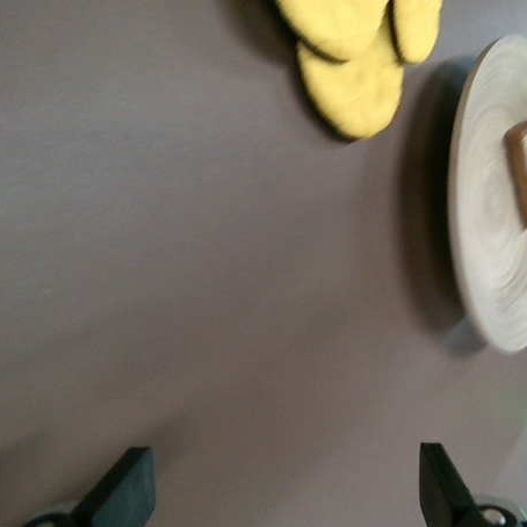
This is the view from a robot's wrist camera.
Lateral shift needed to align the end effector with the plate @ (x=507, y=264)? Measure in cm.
20.3 centimetres right

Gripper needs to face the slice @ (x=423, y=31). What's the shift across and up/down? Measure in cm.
8.1 centimetres right / 21.8 centimetres up

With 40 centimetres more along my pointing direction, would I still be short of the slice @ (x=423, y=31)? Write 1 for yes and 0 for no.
0

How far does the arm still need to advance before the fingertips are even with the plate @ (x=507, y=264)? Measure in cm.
29.6 centimetres

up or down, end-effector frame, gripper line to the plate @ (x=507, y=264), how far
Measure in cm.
5.6 centimetres up

